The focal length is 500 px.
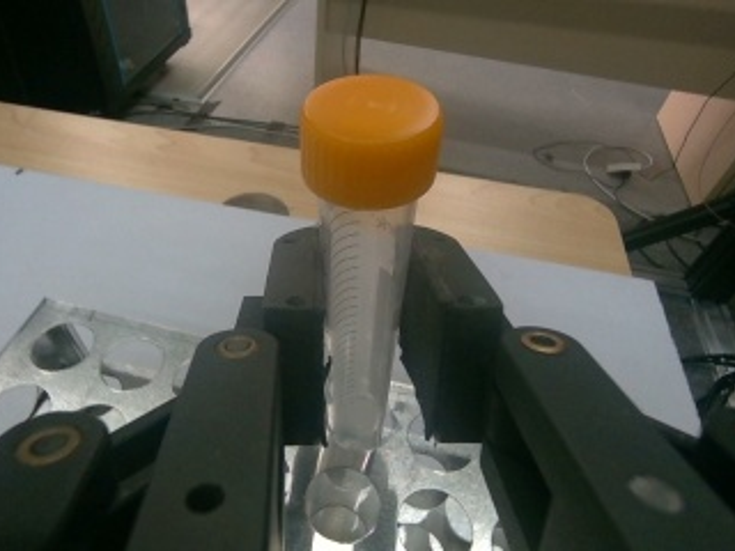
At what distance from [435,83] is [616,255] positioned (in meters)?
1.755

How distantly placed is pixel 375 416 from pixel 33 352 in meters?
0.108

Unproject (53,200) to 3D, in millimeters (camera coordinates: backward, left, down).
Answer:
(-291, 193, -46)

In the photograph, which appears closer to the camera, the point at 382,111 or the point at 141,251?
the point at 382,111

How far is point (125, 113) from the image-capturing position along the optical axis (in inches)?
61.19

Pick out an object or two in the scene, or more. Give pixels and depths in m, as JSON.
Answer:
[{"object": "metal rack", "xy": [70, 354], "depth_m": 0.143}, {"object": "orange cap", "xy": [368, 138], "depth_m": 0.057}]

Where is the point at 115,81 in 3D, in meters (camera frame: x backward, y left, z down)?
(-1.392, 0.733, -0.567)

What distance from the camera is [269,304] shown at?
0.249 feet

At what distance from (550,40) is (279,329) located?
138.9cm

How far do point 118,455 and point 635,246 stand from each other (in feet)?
4.584

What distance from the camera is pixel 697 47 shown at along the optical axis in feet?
3.936

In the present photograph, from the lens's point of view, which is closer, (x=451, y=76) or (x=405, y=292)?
(x=405, y=292)

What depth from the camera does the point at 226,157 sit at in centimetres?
37.6

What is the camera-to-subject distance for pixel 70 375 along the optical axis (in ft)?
0.453

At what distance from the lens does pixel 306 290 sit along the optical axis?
77mm

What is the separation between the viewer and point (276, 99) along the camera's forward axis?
5.681ft

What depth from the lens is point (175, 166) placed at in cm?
36.2

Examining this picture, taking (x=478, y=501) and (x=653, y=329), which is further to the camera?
(x=653, y=329)
